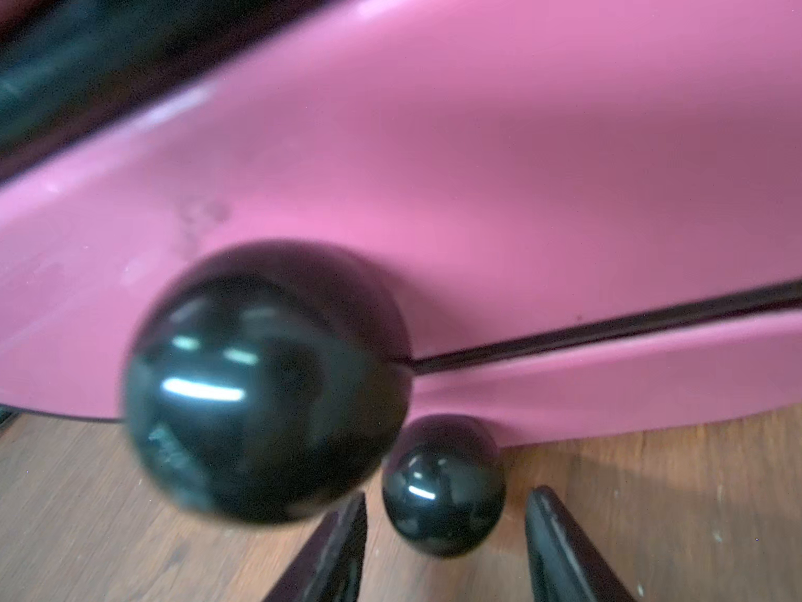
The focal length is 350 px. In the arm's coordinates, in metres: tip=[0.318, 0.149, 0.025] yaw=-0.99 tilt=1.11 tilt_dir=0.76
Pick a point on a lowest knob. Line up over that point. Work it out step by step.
Lowest knob: pixel (443, 485)
Where the gripper would land: (454, 511)
Error right in the picture ≈ 0.006 m (measured parallel to the ground, though from here the point appears left of the landing spot)
Error up in the picture ≈ 0.002 m
Picture right, in the arm's axes = (cos(yaw), sin(yaw)) = (cos(-0.99), sin(-0.99)) = (0.549, -0.836)
Picture up, in the arm's axes = (-sin(yaw), cos(yaw)) = (0.836, 0.549)
Move = error right × picture right + error up × picture up = 0.006 × (0.549, -0.836) + 0.002 × (0.836, 0.549) = (0.005, -0.004) m
Target = tip + move = (0.318, 0.149) + (0.005, -0.004) = (0.323, 0.145) m
Length of the move = √(0.005² + (-0.004)²) = 0.006 m
Already lined up (within 0.02 m)? 0.006 < 0.02, so yes
